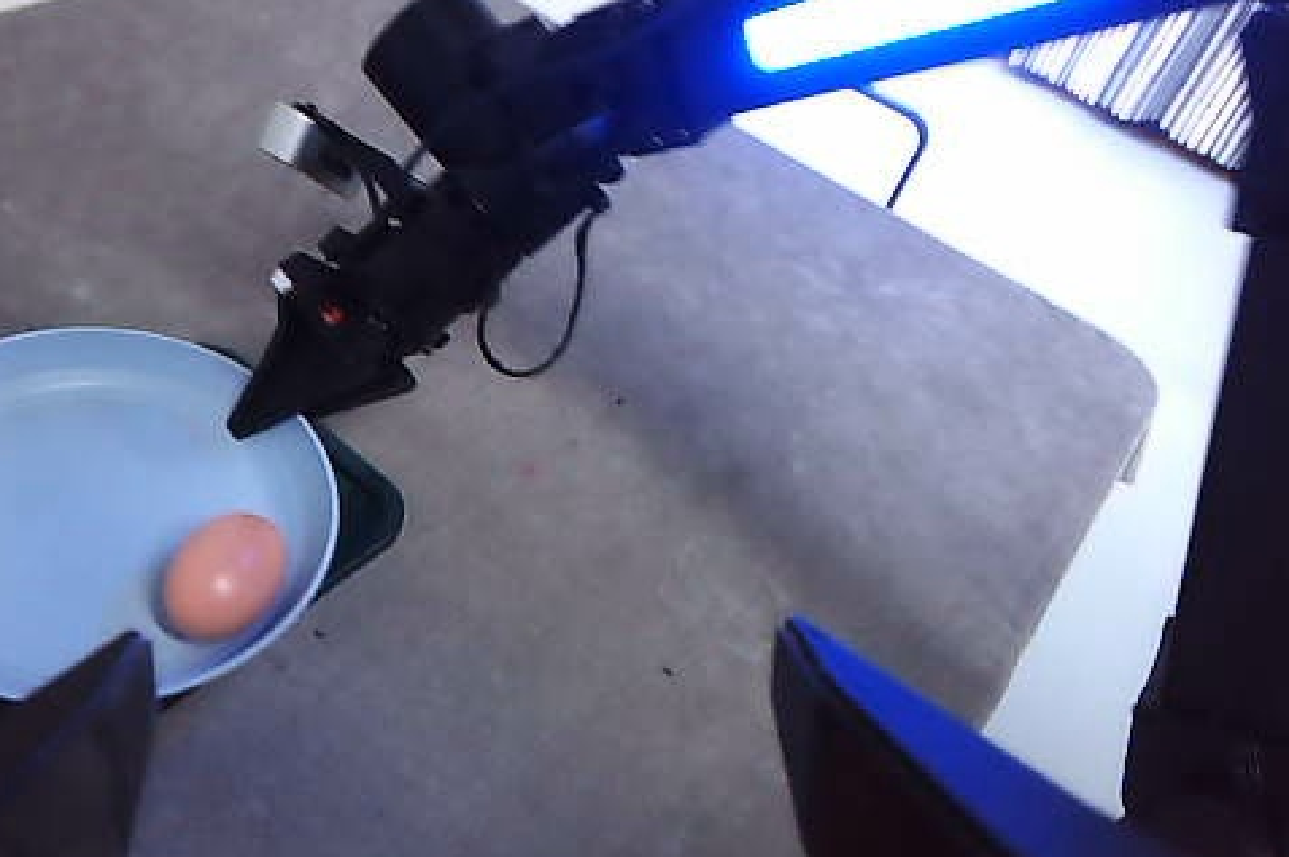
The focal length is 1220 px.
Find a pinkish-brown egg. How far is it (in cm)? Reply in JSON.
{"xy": [227, 567], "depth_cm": 52.3}
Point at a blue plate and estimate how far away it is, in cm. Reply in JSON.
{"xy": [20, 491], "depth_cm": 57.4}
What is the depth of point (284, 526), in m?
0.58
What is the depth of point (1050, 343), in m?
0.90
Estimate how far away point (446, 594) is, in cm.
59.6
